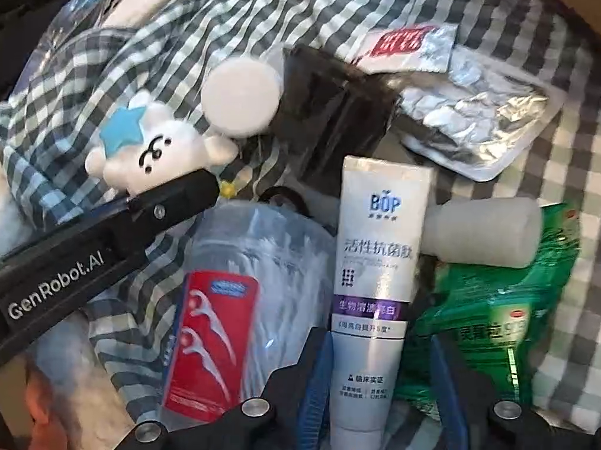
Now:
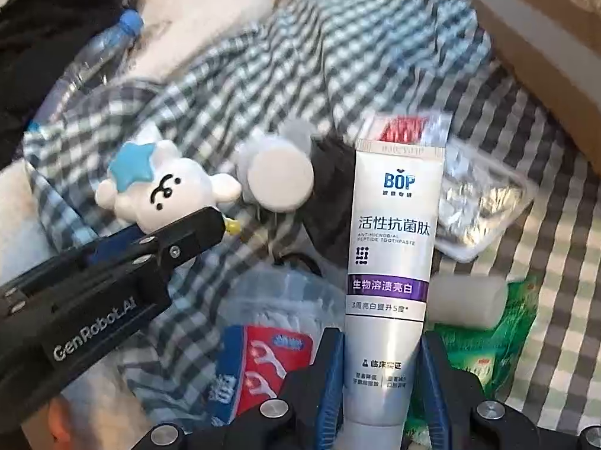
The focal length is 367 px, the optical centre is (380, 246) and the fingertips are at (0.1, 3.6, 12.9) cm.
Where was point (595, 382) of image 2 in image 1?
out of view
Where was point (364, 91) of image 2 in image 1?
[355, 9]
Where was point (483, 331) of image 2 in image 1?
[514, 271]
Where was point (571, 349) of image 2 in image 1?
out of view
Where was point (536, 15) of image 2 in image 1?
out of view
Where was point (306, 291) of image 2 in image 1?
[293, 234]
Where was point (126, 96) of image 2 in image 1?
[91, 46]
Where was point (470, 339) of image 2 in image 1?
[498, 283]
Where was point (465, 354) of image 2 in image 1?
[492, 304]
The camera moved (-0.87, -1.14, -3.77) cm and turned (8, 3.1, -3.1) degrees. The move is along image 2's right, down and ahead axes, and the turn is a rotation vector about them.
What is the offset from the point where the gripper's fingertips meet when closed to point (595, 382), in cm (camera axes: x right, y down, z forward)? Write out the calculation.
In image 1: out of view, so can't triangulate
Depth by eye ≈ 13.8 cm
Right of the camera ≈ 9.8 cm
Down from the camera ≈ 6.2 cm
Offset = (right, down, depth) − fingertips = (9.8, 6.2, 13.8) − (0.1, 3.6, 12.9) = (9.7, 2.6, 0.9) cm
Between the fingers? no
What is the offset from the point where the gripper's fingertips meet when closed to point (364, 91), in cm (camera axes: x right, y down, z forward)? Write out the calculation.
In image 1: (355, 9)
Lens distortion: too large to triangulate
Depth by eye ≈ 27.5 cm
Right of the camera ≈ -1.3 cm
Down from the camera ≈ -12.4 cm
Offset = (right, down, depth) − fingertips = (-1.3, -12.4, 27.5) − (0.1, 3.6, 12.9) = (-1.4, -16.0, 14.6) cm
Between the fingers? no
